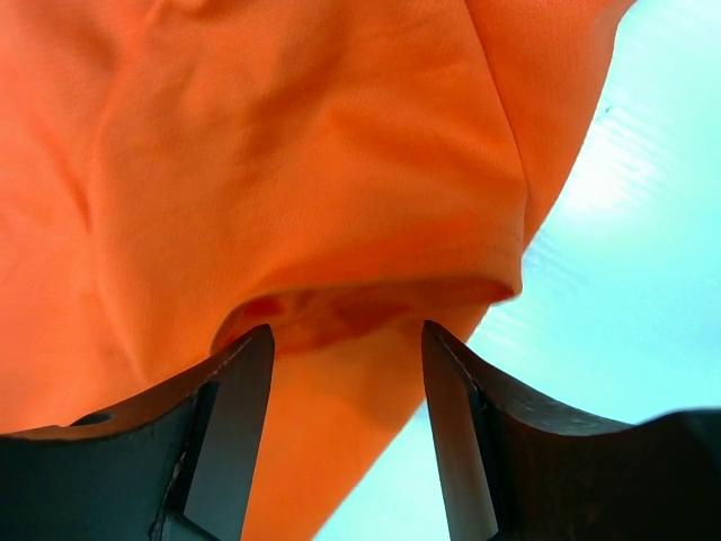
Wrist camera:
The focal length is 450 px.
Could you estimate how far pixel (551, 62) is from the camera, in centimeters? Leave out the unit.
12.3
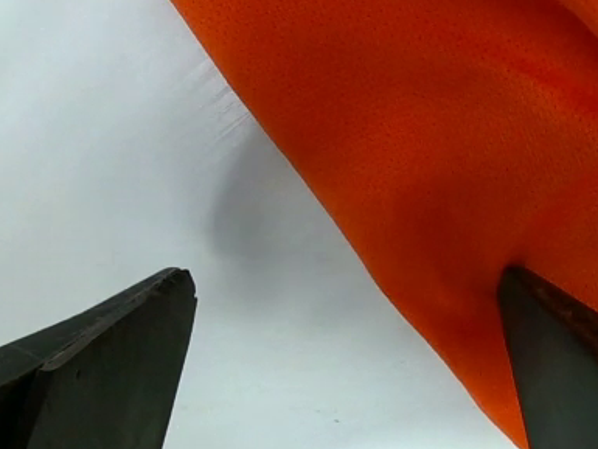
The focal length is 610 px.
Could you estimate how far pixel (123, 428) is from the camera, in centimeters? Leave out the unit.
11.1
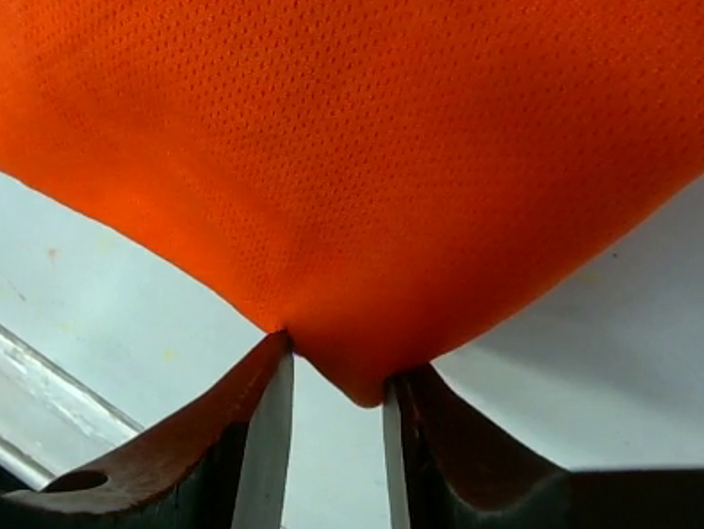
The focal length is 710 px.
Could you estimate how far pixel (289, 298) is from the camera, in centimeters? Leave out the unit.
14.4
